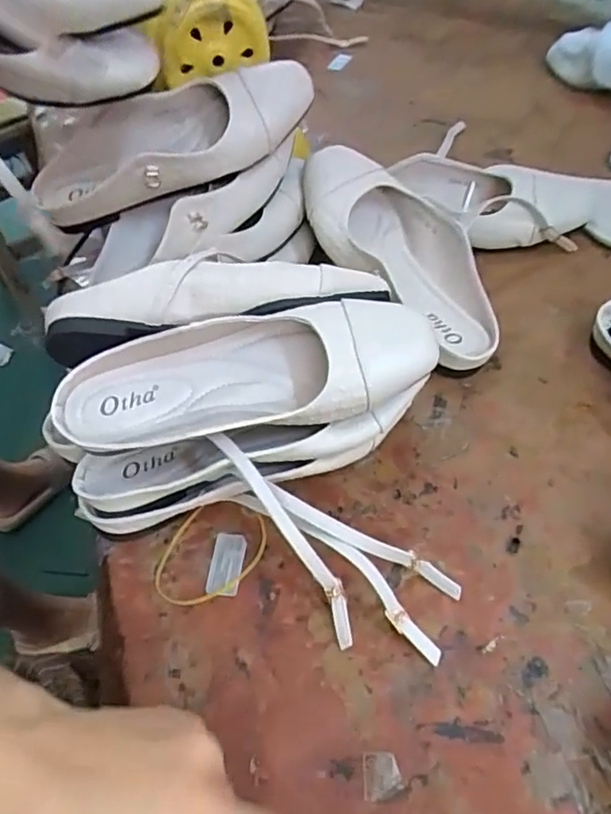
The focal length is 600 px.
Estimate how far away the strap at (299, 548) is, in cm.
34.3
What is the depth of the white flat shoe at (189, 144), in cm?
47.7
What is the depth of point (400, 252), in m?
0.461
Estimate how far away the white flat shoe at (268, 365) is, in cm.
37.4
